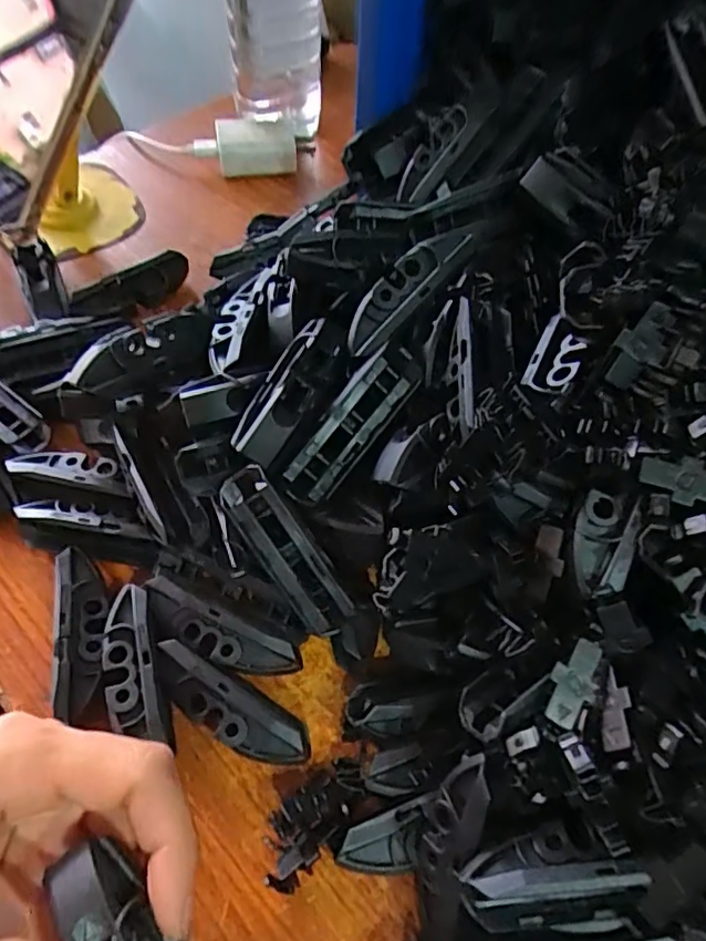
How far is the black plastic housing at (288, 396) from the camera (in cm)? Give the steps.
Edge pixels: (336, 323), (248, 462)
Actual size ≈ 6.3 cm
Size in the image = √((336 - 248)² + (462 - 323)²) = 165 px
Focal length ≈ 620 px
Distance = focal length · actual size / size in the image = 620 · 6.3 / 165 = 23.7 cm
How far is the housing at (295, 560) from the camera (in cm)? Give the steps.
Edge pixels: (230, 476), (341, 628)
Actual size ≈ 7.3 cm
Size in the image = √((341 - 230)² + (628 - 476)²) = 188 px
Distance = focal length · actual size / size in the image = 620 · 7.3 / 188 = 24.1 cm
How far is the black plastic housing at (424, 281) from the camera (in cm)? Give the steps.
Edge pixels: (483, 221), (350, 354)
Actual size ≈ 7.8 cm
Size in the image = √((483 - 350)² + (354 - 221)²) = 188 px
Distance = focal length · actual size / size in the image = 620 · 7.8 / 188 = 25.7 cm
